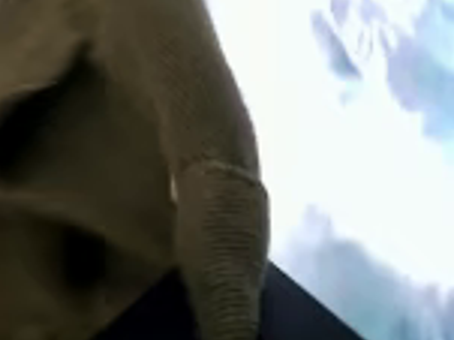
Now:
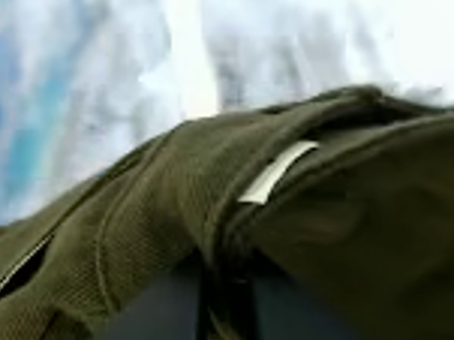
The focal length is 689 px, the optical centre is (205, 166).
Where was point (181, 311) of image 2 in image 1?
on the gripper
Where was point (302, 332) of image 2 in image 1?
on the gripper
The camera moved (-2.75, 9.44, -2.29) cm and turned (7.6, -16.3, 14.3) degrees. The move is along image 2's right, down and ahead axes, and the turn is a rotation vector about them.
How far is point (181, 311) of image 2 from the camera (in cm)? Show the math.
Match in image 1: it moves with the camera, so can't triangulate
Estimated depth: about 12.8 cm
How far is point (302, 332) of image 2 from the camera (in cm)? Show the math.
Match in image 1: it moves with the camera, so can't triangulate
Estimated depth: about 11.9 cm
